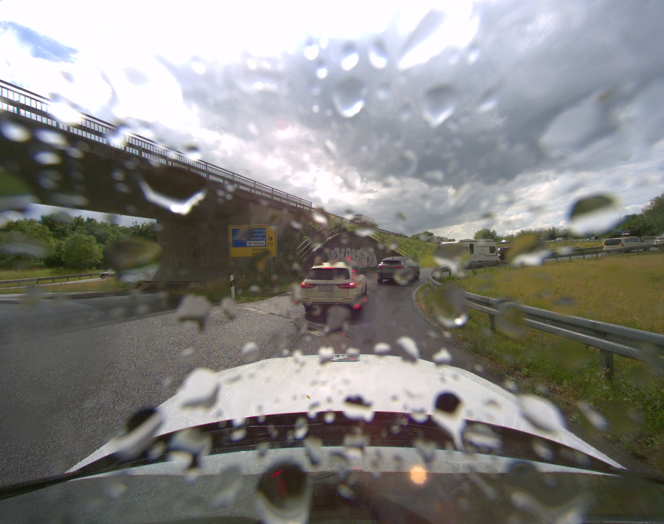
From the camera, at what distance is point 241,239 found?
13823 millimetres

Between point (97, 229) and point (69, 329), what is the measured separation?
78.6 m

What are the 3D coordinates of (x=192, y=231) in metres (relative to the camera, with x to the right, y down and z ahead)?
(-12.46, -2.47, 21.44)

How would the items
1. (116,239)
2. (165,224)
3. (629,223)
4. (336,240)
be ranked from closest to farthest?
1. (336,240)
2. (165,224)
3. (116,239)
4. (629,223)

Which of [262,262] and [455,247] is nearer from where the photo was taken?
[262,262]

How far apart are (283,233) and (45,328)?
17202 mm

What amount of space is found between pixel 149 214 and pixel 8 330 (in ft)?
51.0

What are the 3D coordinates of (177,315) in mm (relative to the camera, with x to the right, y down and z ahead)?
(-4743, 1624, 7422)

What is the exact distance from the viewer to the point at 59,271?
41510 millimetres

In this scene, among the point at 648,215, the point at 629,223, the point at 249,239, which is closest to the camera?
the point at 249,239

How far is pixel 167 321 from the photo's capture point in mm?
6632

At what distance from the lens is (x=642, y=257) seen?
71.6 feet

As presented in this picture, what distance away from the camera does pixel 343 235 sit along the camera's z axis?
21.8 meters

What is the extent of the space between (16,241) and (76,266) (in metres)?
9.60

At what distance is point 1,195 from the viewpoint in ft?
43.0

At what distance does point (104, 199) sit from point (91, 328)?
11989 millimetres

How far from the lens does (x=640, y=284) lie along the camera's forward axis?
41.7 ft

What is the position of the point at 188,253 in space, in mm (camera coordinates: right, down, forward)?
(-12959, -614, 21727)

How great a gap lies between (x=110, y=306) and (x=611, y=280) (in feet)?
79.1

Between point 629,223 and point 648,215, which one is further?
point 629,223

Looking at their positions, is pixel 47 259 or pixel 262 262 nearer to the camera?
pixel 262 262

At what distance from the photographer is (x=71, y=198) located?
13819mm

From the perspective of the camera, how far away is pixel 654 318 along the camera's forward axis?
20.3ft
